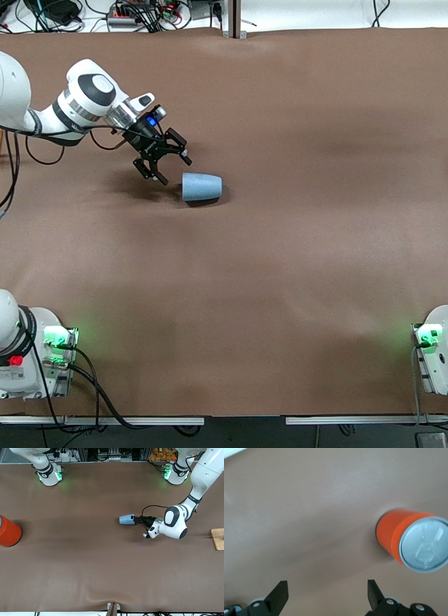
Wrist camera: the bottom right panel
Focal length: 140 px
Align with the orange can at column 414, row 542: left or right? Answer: right
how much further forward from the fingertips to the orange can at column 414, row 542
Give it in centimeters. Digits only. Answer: 21.4
